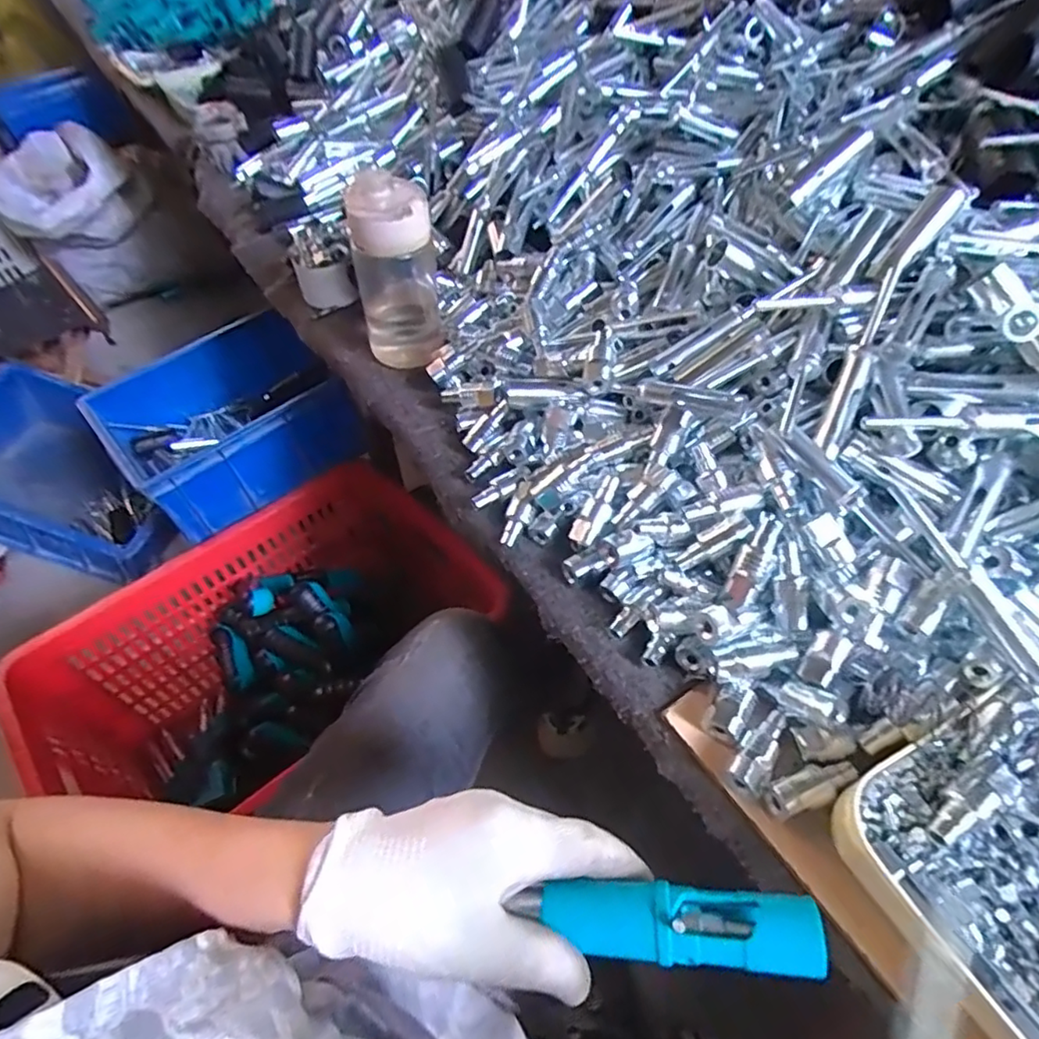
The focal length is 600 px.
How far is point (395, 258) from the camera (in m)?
0.506
